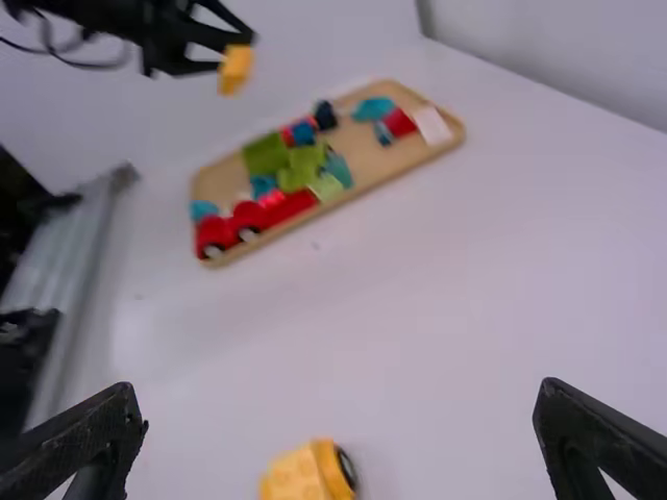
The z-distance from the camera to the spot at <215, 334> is forty-two centimetres.
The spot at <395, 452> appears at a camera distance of twenty-eight centimetres.
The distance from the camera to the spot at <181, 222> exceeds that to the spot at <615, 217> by twenty-six centimetres.
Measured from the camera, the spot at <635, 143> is forty centimetres away.
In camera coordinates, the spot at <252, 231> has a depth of forty-nine centimetres.
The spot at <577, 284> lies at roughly thirty-two centimetres from the camera.
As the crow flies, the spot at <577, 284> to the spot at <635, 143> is nineteen centimetres.
